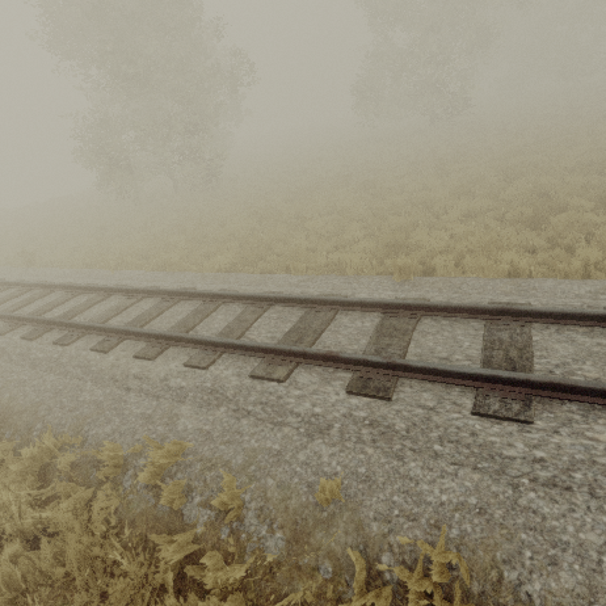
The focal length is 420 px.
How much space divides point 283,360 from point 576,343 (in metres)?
3.64

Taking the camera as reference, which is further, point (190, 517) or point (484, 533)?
point (190, 517)

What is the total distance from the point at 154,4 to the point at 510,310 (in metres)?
19.2

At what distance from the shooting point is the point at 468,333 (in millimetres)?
5877

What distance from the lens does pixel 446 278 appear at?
798 centimetres

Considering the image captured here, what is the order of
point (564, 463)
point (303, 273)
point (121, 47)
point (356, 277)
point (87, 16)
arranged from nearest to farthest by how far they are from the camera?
point (564, 463) → point (356, 277) → point (303, 273) → point (87, 16) → point (121, 47)

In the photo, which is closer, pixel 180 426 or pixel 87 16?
pixel 180 426

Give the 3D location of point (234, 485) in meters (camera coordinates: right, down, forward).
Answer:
(-0.72, 1.87, 4.39)

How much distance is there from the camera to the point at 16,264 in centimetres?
1536

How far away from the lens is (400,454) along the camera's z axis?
14.4 feet

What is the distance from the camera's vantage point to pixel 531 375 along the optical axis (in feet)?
15.0

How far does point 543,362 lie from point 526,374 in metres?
0.66

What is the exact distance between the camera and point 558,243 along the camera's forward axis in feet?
30.8

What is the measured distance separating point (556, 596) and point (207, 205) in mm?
17053

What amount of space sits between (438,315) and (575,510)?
3061 millimetres

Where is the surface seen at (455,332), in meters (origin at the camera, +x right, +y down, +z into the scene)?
(2.09, 0.39, 5.96)

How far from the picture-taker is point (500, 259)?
8.49 m

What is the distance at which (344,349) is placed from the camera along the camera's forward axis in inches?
236

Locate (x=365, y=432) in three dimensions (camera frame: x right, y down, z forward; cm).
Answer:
(66, 138, 466)

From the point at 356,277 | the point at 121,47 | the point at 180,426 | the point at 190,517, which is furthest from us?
the point at 121,47

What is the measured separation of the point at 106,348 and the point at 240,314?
7.73 feet

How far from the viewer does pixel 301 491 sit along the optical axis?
165 inches
